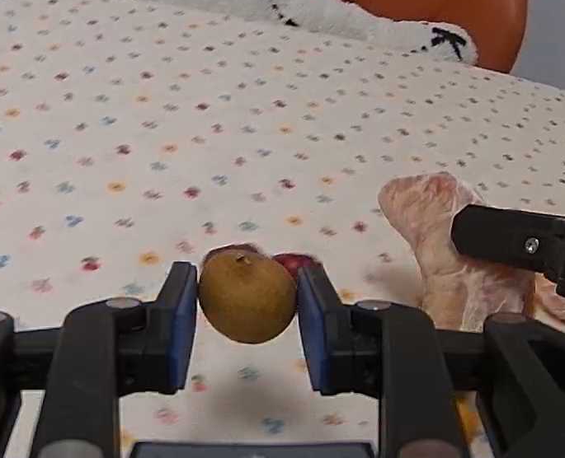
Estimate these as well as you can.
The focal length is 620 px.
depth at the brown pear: 15 centimetres
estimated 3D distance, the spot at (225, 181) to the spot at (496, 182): 19 centimetres
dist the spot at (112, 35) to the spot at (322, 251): 23 centimetres
